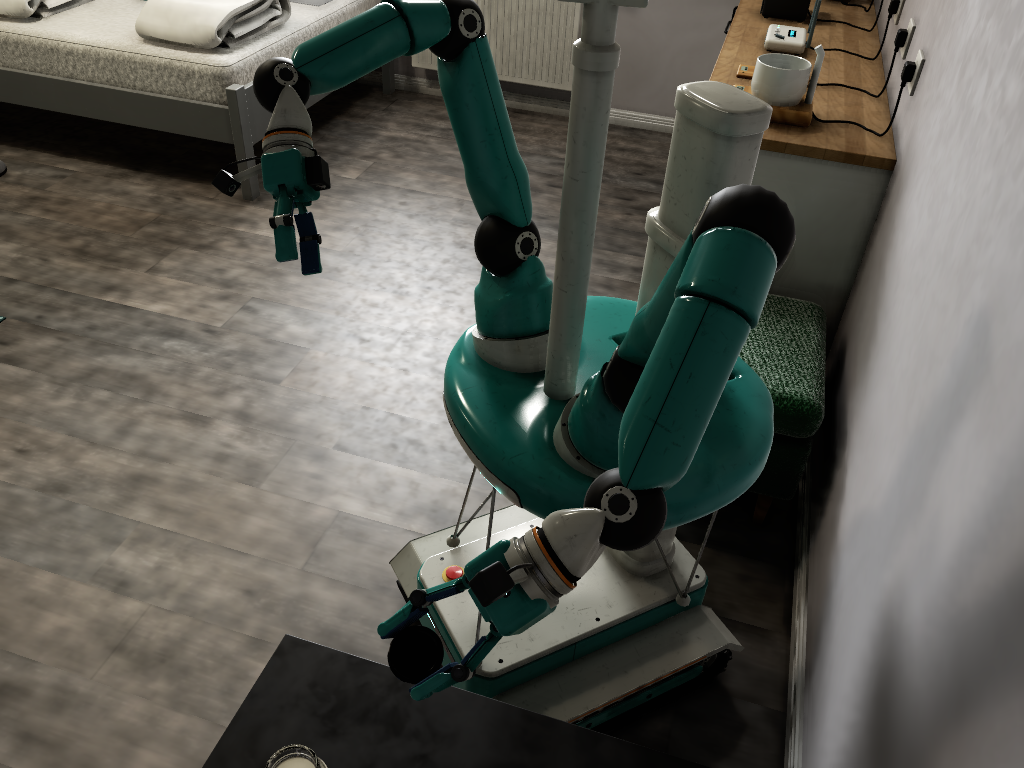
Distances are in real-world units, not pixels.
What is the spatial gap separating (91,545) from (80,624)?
0.725 ft

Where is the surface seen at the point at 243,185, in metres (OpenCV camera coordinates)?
(-1.054, -0.779, 3.274)

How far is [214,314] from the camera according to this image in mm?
2673

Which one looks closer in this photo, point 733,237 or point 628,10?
point 733,237

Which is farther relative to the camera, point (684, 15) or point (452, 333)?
point (684, 15)

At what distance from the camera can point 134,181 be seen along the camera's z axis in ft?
11.128

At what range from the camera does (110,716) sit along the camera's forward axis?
1.594 m

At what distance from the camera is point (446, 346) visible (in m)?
2.599

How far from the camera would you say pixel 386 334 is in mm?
2634

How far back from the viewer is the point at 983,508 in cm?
93.6

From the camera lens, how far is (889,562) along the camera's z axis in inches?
49.35

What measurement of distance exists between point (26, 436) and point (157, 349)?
1.489ft

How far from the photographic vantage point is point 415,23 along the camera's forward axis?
1146 millimetres

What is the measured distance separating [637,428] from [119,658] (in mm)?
1432

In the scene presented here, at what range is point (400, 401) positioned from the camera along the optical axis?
7.800 feet

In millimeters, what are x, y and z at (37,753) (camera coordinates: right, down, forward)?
(-871, 678, 1531)

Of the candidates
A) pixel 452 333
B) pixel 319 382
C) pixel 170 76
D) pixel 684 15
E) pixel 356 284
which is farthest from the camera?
pixel 684 15

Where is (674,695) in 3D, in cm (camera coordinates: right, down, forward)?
(32.7, 62.6, 167.7)

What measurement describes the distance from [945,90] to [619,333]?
819 millimetres

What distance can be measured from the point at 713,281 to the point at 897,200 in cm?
134.3

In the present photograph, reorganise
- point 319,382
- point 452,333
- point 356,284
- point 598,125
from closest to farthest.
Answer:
point 598,125
point 319,382
point 452,333
point 356,284

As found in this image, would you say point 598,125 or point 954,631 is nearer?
point 954,631

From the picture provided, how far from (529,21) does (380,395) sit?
2328 millimetres
